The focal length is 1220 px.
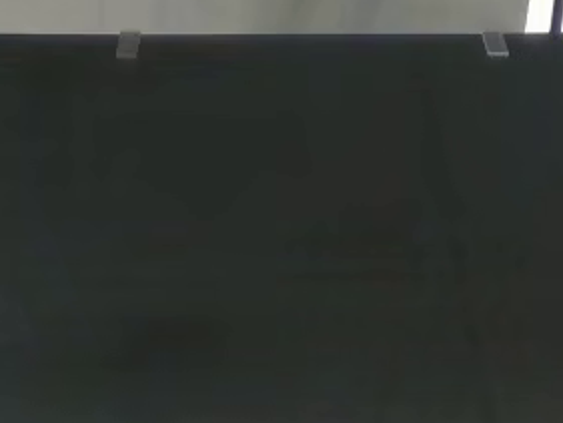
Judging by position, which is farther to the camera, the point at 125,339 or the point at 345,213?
the point at 345,213

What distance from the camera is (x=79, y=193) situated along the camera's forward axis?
2.866 feet

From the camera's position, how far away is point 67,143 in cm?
92.5

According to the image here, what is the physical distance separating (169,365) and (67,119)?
29.7cm

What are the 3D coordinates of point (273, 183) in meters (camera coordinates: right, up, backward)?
(-0.006, 0.020, -0.888)

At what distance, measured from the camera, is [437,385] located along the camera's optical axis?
0.715 meters

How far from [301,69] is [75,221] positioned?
27.1 centimetres

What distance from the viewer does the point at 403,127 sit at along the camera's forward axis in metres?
0.955

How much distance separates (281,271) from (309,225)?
5.7 cm

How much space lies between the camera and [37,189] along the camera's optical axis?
0.875 m

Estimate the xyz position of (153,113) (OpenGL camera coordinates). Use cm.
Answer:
(-10.0, 7.6, -96.5)

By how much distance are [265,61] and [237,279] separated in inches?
11.65

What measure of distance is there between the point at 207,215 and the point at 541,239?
9.07 inches

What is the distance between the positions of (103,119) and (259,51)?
16.6 centimetres

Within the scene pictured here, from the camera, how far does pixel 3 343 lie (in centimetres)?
74.0

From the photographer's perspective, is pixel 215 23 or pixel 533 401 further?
pixel 215 23

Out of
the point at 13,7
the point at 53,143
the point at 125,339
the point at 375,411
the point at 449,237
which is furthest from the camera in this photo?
the point at 13,7

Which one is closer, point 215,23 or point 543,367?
point 543,367

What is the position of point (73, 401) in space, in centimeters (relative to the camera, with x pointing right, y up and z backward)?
(-12.0, -11.0, -69.8)

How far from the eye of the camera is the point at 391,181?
2.929 feet

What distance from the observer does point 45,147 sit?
922mm

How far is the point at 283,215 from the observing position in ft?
2.807

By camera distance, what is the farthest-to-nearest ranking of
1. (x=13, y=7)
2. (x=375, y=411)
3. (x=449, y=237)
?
(x=13, y=7), (x=449, y=237), (x=375, y=411)
